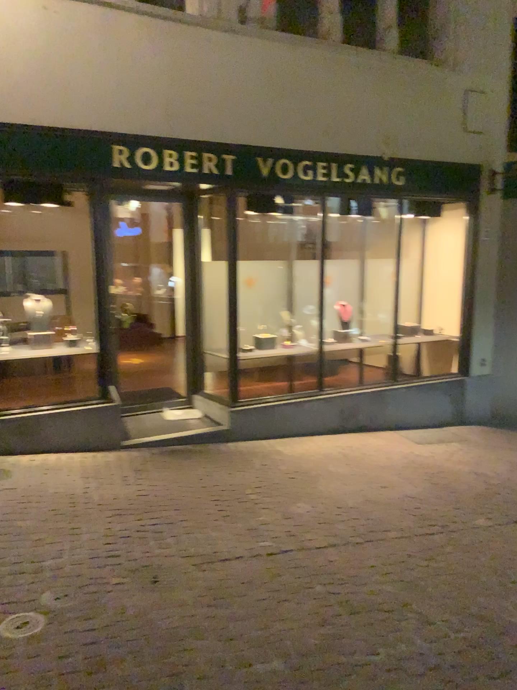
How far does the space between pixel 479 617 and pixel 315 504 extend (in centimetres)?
161

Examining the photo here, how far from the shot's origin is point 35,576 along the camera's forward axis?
3088 mm

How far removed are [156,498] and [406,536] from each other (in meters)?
1.83

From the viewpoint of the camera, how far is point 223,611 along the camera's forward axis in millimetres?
2891

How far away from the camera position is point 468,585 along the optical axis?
3359 mm

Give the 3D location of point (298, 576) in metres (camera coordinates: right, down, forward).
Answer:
(0.24, 1.38, 3.31)

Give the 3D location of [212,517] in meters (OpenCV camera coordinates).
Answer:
(-0.32, 1.28, 4.07)

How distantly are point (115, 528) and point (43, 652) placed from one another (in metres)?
1.30

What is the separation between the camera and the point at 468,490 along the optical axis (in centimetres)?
493

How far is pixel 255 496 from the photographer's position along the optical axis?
453 centimetres

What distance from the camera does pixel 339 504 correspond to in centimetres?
448

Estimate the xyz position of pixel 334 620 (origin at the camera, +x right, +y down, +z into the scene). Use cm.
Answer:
(39, 142, 288)

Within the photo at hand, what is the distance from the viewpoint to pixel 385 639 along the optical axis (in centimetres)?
275

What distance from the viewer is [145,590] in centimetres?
304

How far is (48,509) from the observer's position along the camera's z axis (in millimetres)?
3934
